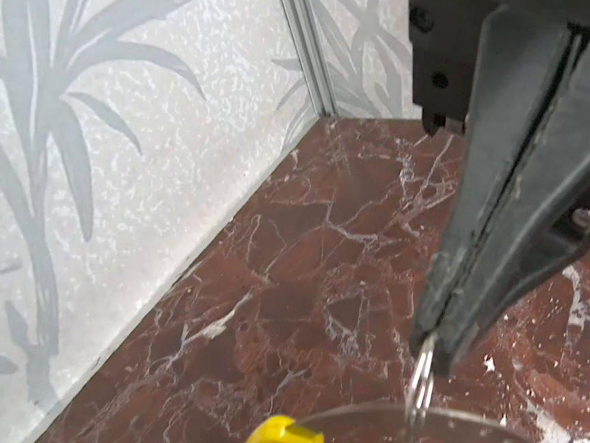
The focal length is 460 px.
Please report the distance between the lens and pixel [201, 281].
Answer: Maybe 593 millimetres.
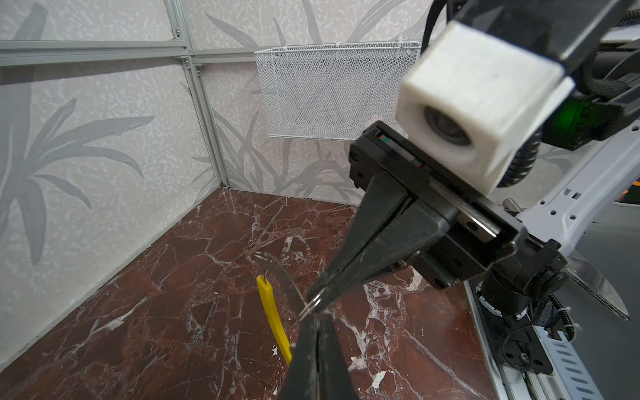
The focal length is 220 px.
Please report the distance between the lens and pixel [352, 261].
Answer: Maybe 120 millimetres.
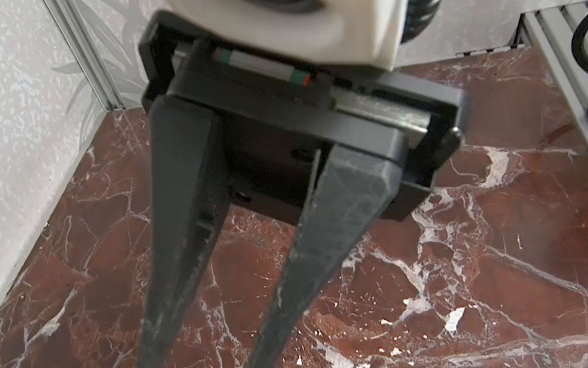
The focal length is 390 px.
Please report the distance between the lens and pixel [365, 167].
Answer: Maybe 117 millimetres.
